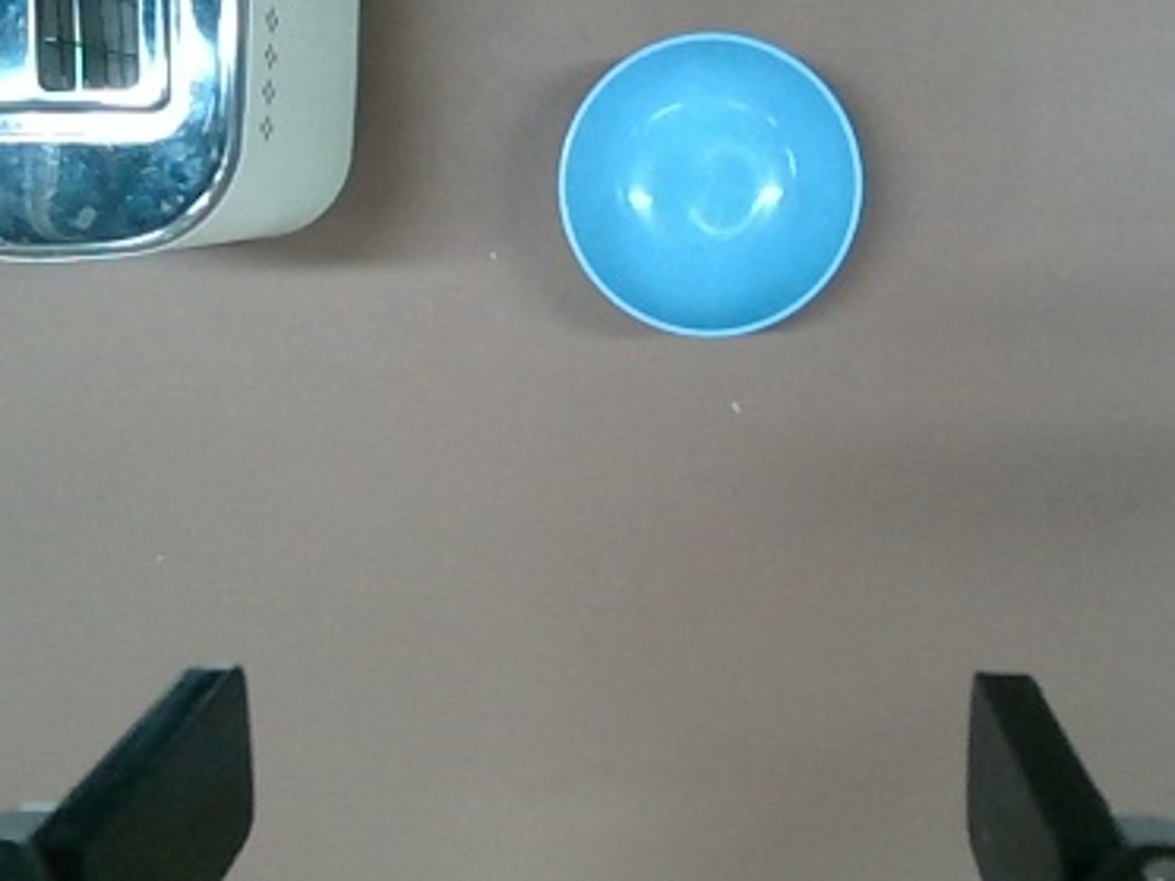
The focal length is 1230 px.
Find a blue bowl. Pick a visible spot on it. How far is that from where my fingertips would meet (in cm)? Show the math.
Where the fingertips would meet: at (609, 747), depth ≈ 16.4 cm
Blue bowl: at (709, 178), depth ≈ 58.1 cm
Ahead = object depth − fingertip depth = 58.1 − 16.4 = 41.7 cm
Right of the fingertips ≈ 2.1 cm
Down from the fingertips ≈ -11.3 cm
Straight-line distance = √(ahead² + right² + down²) = √(41.7² + 2.1² + (-11.3)²) = 43.3 cm
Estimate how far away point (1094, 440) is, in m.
0.604
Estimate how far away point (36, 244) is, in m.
0.422
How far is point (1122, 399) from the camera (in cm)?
60.3
